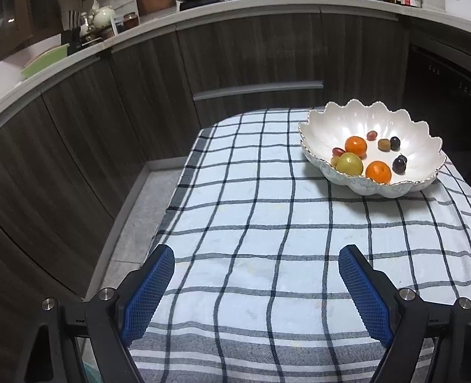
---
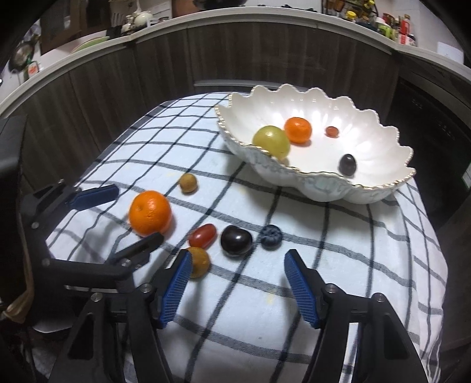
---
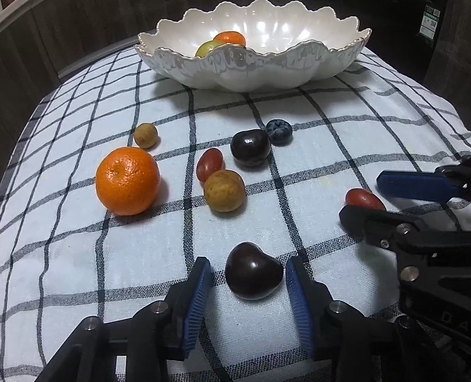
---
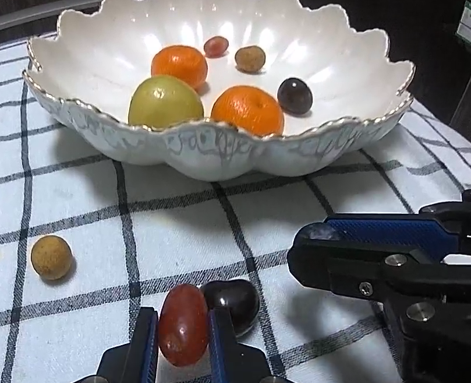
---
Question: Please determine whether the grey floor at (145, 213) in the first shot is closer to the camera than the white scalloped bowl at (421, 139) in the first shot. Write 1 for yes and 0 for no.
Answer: 0

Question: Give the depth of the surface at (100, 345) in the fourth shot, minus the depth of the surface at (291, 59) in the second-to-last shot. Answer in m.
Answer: -0.022 m

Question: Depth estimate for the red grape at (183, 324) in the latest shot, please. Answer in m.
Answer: approximately 0.109 m

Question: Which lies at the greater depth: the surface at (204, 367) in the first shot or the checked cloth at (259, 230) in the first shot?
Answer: the checked cloth at (259, 230) in the first shot

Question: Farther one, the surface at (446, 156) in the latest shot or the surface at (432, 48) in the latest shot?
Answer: the surface at (432, 48) in the latest shot

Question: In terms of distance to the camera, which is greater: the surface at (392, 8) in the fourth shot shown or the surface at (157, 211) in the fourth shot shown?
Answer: the surface at (392, 8) in the fourth shot shown

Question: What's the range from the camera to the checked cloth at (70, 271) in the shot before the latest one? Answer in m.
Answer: approximately 0.130 m

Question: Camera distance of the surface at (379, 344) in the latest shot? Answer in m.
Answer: approximately 0.156 m

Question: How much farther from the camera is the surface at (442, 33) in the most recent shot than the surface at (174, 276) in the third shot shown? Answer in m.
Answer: 0.358 m

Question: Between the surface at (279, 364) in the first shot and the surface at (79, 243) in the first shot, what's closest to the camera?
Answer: the surface at (279, 364) in the first shot

